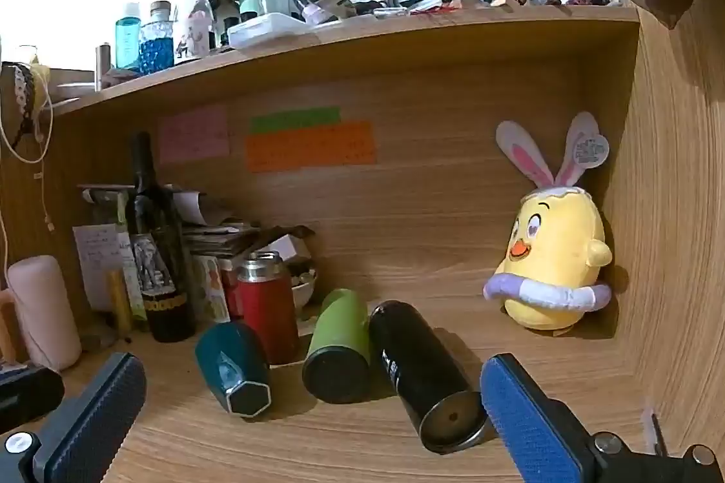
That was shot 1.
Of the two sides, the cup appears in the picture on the left.
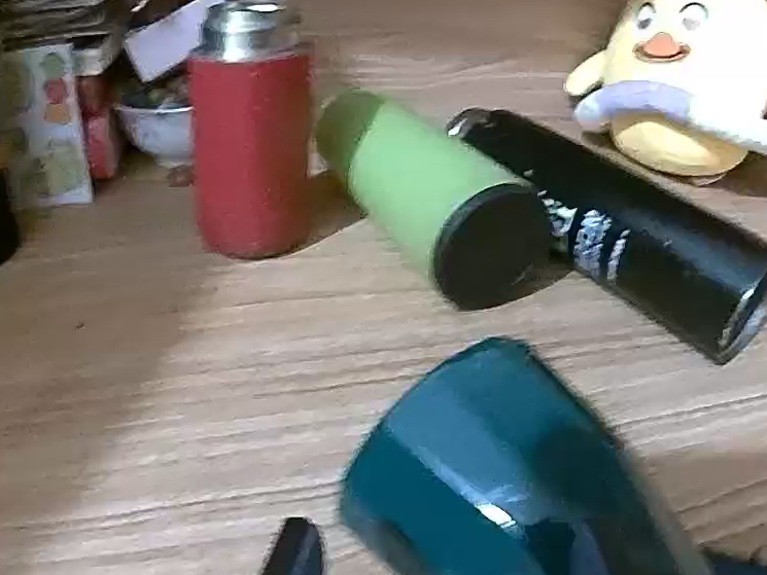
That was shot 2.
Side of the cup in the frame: right.
